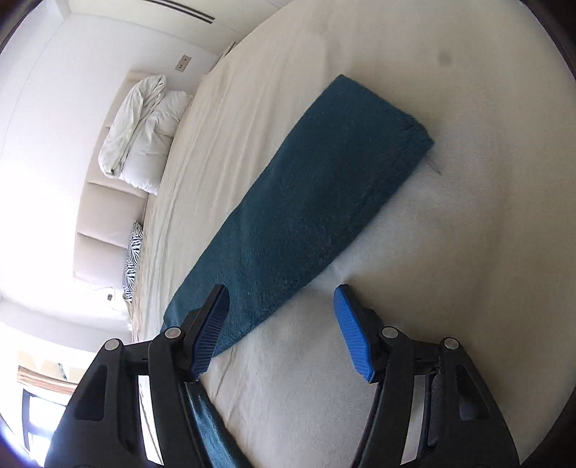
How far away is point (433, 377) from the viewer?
0.187ft

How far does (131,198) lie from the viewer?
147.0 cm

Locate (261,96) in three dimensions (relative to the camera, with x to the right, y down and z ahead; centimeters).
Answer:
(-3.0, -19.7, 28.1)

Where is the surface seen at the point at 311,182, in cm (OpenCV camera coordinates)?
(2.0, -3.4, 15.2)

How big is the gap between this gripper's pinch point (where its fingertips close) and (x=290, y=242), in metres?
0.042

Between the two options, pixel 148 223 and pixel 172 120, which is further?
pixel 148 223

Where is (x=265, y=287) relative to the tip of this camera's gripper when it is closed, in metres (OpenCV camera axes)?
(-0.014, 0.007, 0.043)

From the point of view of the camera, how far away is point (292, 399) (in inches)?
5.28

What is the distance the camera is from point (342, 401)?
0.346 ft

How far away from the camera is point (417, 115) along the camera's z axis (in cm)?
10.4

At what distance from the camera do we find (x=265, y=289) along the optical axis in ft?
0.567

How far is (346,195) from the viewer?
129 millimetres

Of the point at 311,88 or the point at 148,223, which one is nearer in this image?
the point at 311,88

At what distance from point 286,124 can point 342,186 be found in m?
0.118

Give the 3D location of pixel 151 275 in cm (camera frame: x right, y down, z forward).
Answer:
(-48.6, 16.4, 71.8)

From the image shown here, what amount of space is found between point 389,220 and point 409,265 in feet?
0.089

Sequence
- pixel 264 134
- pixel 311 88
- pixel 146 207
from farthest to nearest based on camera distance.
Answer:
pixel 146 207 > pixel 264 134 > pixel 311 88

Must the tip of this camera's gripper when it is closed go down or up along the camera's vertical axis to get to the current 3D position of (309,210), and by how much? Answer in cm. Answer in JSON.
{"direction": "up", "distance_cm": 5.1}

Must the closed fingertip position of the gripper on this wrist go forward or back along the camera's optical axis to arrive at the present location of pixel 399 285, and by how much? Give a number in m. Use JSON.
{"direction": "back", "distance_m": 0.028}

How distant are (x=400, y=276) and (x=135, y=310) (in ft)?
5.120

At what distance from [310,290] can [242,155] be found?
0.665 ft

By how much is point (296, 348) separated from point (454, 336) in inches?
4.25

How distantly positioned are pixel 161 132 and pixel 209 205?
948 mm

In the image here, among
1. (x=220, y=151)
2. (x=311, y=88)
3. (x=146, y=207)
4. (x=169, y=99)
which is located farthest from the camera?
(x=146, y=207)

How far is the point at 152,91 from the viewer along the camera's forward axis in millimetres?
839

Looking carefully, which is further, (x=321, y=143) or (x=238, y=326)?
(x=238, y=326)

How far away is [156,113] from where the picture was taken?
90.5cm
